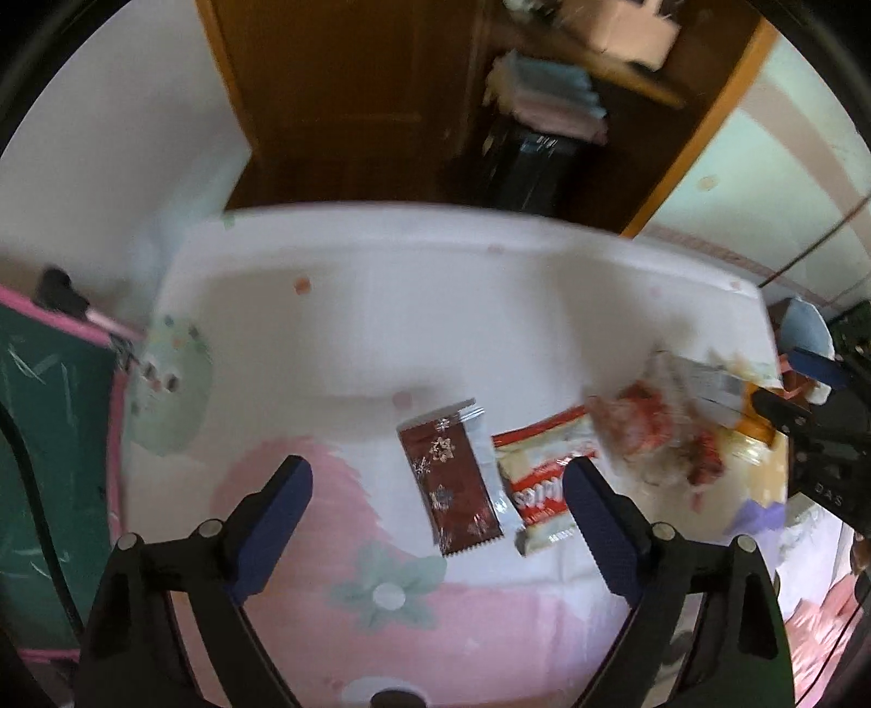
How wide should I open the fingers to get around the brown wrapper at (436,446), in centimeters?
It's about 3.7 centimetres across.
